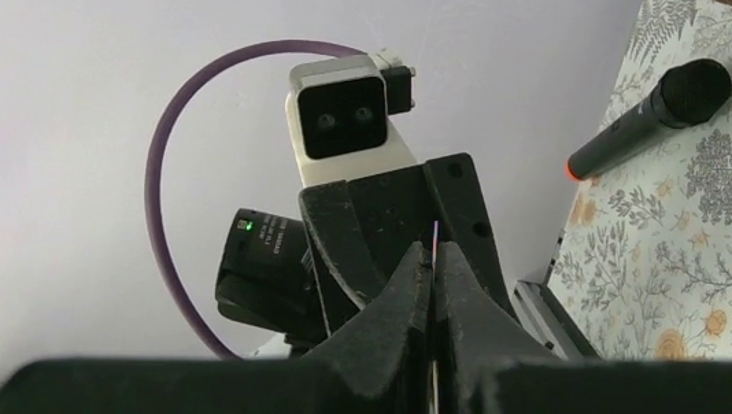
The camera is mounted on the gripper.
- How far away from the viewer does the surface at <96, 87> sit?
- About 711 millimetres
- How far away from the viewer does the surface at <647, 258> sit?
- About 489 millimetres
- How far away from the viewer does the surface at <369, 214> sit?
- About 266 millimetres
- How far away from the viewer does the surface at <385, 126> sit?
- About 292 millimetres
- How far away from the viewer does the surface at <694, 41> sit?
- About 485 millimetres
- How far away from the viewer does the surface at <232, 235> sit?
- About 344 millimetres
